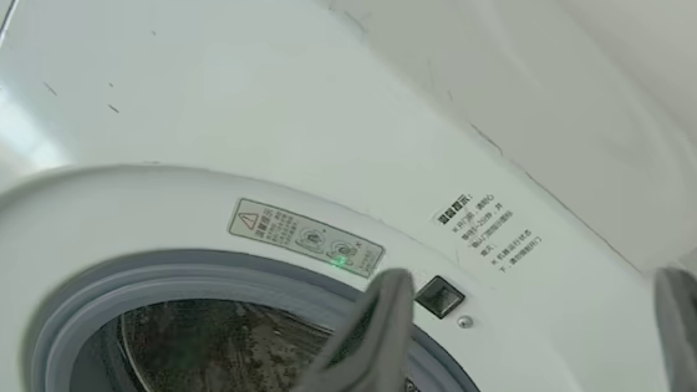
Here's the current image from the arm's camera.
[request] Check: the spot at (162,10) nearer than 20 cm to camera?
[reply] No
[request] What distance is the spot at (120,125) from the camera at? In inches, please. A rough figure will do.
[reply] 13 in
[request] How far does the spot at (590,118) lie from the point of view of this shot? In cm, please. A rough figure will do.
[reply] 43 cm
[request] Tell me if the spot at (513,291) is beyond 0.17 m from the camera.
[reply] Yes
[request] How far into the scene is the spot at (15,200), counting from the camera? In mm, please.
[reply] 395 mm
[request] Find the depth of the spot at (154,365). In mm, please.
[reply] 638 mm
